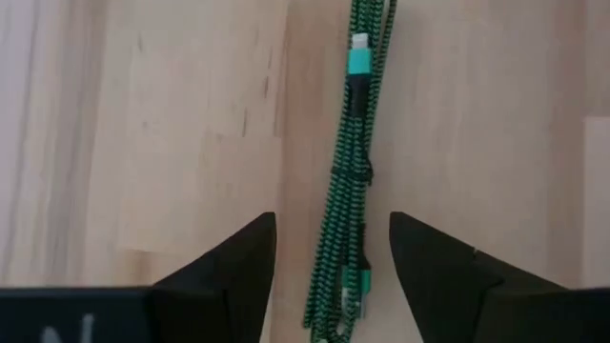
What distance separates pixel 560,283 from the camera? about 135 mm
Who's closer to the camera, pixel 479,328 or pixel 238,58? pixel 479,328
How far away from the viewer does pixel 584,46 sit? about 138 mm
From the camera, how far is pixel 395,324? about 145 mm
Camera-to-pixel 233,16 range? about 166 mm
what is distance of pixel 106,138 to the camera about 176 mm
